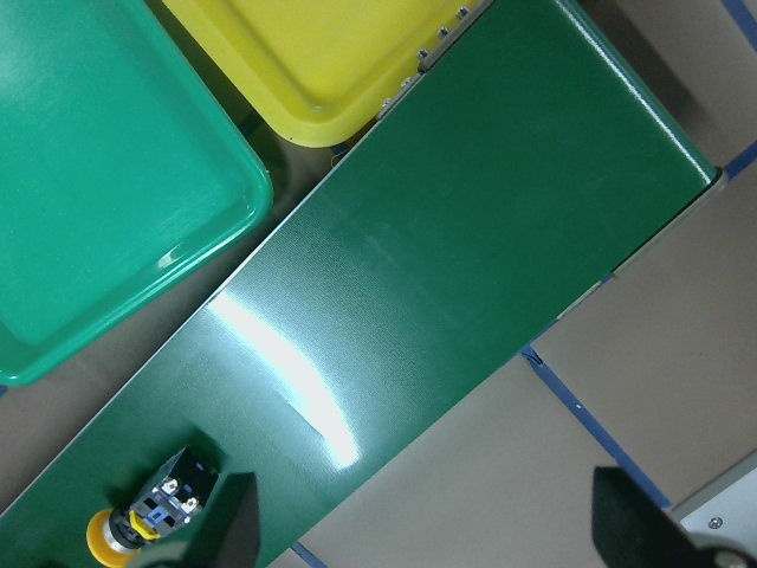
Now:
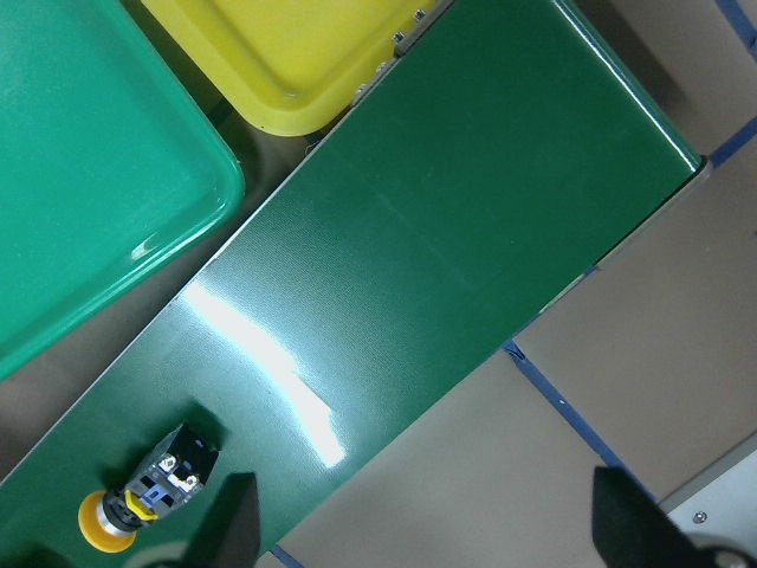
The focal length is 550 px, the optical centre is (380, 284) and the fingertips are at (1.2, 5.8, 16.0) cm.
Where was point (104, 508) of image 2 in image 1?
[110, 526]
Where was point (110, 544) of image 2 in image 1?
[116, 560]
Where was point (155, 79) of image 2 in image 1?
[189, 91]
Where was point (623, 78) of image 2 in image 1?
[640, 93]
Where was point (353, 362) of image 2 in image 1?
[366, 375]
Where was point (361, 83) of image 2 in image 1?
[386, 97]
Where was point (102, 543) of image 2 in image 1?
[108, 559]
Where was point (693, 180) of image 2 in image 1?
[708, 192]
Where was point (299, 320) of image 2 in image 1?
[319, 330]
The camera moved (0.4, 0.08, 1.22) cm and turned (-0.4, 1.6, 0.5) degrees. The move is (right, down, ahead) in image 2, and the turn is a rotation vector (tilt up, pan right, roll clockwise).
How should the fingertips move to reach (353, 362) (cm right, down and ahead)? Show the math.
Same point in image 1: (366, 375)
Lens distortion: small
Without the rotation = (366, 375) rotated by (0.4, -1.6, -0.5) degrees = (351, 371)
Parallax in y = 371 - 362 = 9 px, too small to triangulate
Estimated depth: about 31.4 cm
Right of the camera = (x - centre x) * depth / focal length = (353 - 380) * 31.4 / 550 = -1.5 cm
Down from the camera = (y - centre y) * depth / focal length = (362 - 284) * 31.4 / 550 = 4.5 cm
From the fingertips = (right, down, depth) - fingertips = (-1.5, 4.5, 31.4) - (1.2, 5.8, 16.0) = (-2.7, -1.3, 15.4) cm
Between the fingers? no
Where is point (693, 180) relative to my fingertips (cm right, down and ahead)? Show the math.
Same point in image 1: (708, 192)
Lens distortion: small
Without the rotation = (708, 192) rotated by (0.4, -1.6, -0.5) degrees = (687, 187)
Parallax in y = 187 - 180 = 7 px, too small to triangulate
Estimated depth: about 28.3 cm
Right of the camera = (x - centre x) * depth / focal length = (693 - 380) * 28.3 / 550 = 16.1 cm
Down from the camera = (y - centre y) * depth / focal length = (180 - 284) * 28.3 / 550 = -5.4 cm
From the fingertips = (right, down, depth) - fingertips = (16.1, -5.4, 28.3) - (1.2, 5.8, 16.0) = (14.9, -11.2, 12.3) cm
Between the fingers? no
